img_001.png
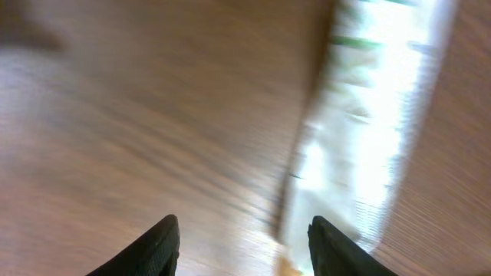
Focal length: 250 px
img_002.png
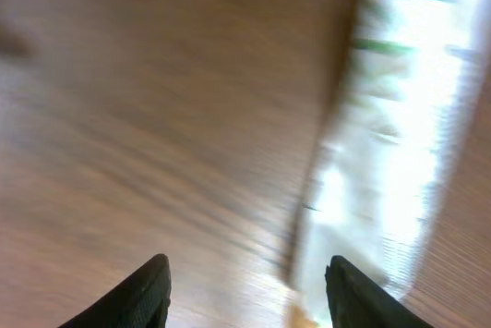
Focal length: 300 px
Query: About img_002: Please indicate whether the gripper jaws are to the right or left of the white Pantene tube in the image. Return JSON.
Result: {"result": "left"}
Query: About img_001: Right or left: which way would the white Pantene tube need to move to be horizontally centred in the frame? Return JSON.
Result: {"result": "left"}
